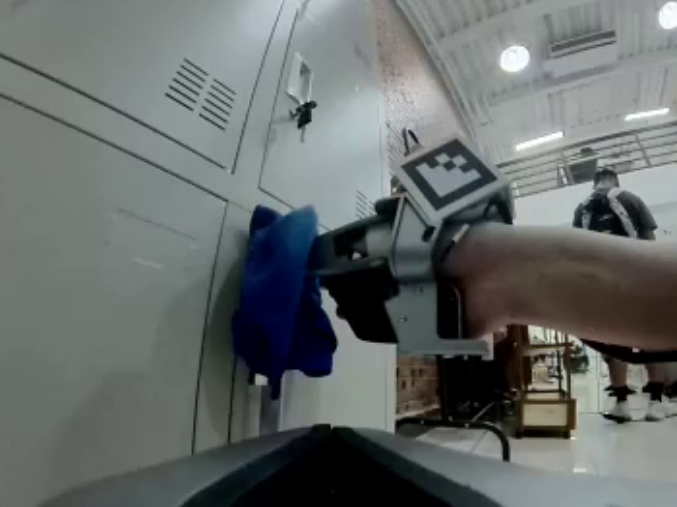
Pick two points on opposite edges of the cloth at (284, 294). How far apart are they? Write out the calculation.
Real span ≈ 12.4 cm
Edge pixels: (284, 215), (284, 372)
Span in pixels = 372 − 215 = 157 px
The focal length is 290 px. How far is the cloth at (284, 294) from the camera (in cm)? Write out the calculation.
Depth = focal length × real span / span in pixels = 290 × 12.4 / 157 = 22.9 cm
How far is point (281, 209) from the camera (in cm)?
30.5
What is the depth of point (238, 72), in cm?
28.0
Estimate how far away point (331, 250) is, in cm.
23.0
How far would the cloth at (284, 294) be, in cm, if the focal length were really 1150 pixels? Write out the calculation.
Depth = focal length × real span / span in pixels = 1150 × 12.4 / 157 = 90.8 cm
